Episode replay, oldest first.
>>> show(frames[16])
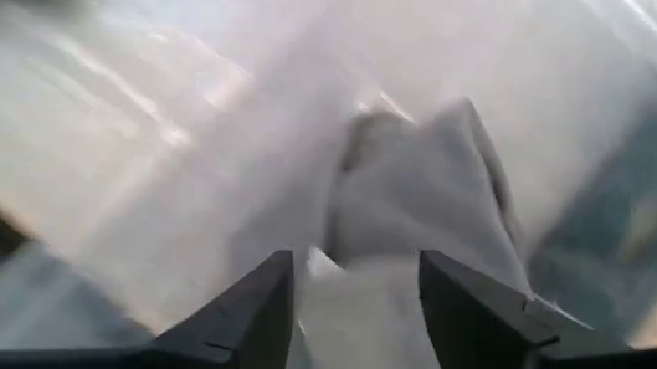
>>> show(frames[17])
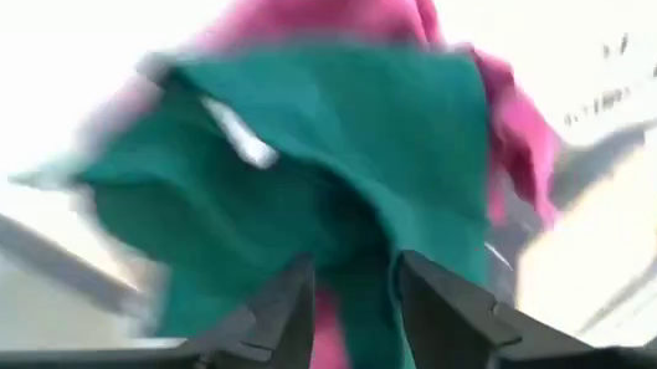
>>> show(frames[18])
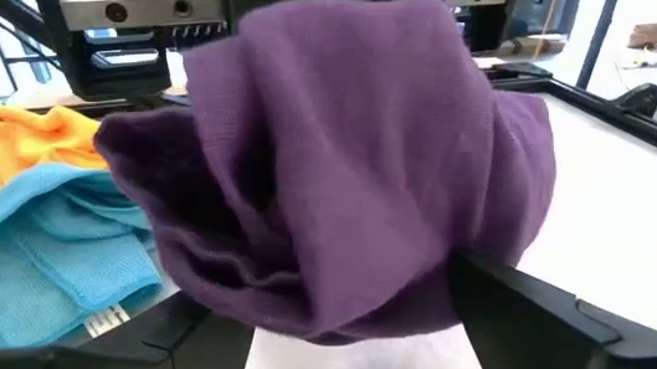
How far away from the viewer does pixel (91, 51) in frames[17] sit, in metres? Measured from the camera, pixel (91, 51) in frames[17] is 0.208 m away.
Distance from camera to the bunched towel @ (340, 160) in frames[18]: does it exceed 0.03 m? Yes
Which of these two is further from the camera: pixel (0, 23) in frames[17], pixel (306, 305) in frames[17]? Measured from the camera, the farther of pixel (0, 23) in frames[17] and pixel (306, 305) in frames[17] is pixel (0, 23) in frames[17].
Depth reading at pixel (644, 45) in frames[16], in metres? Pixel (644, 45) in frames[16] sits 0.280 m from the camera.
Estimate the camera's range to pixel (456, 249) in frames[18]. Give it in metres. The scene depth at pixel (456, 249) in frames[18] is 0.099 m.
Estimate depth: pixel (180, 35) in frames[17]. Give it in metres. The scene depth at pixel (180, 35) in frames[17] is 0.215 m.
